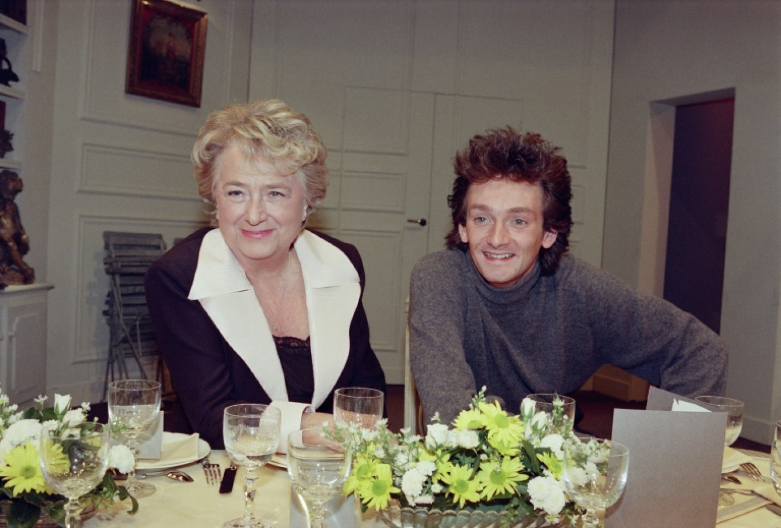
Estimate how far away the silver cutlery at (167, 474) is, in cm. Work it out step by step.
Edge pixels: (137, 473), (193, 478)
Real size: about 9.8 cm
Size in the image = sqrt((193 - 137)^2 + (478 - 473)^2) = 56 px
Focal length: about 770 px
Depth = focal length * real size / size in the image = 770 * 9.8 / 56 = 134.8 cm
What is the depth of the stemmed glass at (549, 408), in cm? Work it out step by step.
Edge pixels: (526, 396), (572, 429)
Real size: about 9.5 cm
Size in the image = sqrt((572 - 526)^2 + (429 - 396)^2) = 57 px
Depth = focal length * real size / size in the image = 770 * 9.5 / 57 = 128.3 cm
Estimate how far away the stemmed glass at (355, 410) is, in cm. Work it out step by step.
Edge pixels: (333, 408), (383, 408)
Real size: about 8.2 cm
Size in the image = 383 - 333 = 50 px
Depth = focal length * real size / size in the image = 770 * 8.2 / 50 = 126.3 cm
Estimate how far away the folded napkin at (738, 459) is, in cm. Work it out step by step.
Edge pixels: (722, 460), (752, 460)
Real size: about 6.0 cm
Size in the image = 752 - 722 = 30 px
Depth = focal length * real size / size in the image = 770 * 6.0 / 30 = 154.0 cm
